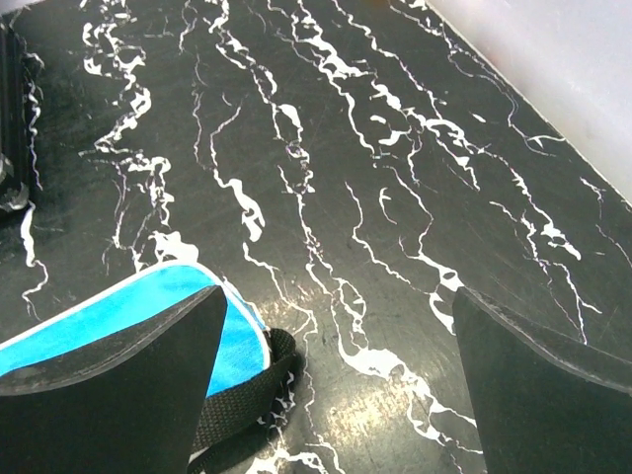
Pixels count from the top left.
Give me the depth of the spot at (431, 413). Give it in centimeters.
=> 20.4 centimeters.
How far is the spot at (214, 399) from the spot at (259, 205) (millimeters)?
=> My estimate is 133 millimeters.
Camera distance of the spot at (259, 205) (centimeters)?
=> Estimated at 28.0 centimeters.
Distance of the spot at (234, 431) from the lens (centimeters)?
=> It's roughly 18.0 centimeters from the lens.
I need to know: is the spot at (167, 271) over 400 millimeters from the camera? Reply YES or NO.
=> NO
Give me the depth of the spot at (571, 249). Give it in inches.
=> Depth: 9.1 inches.
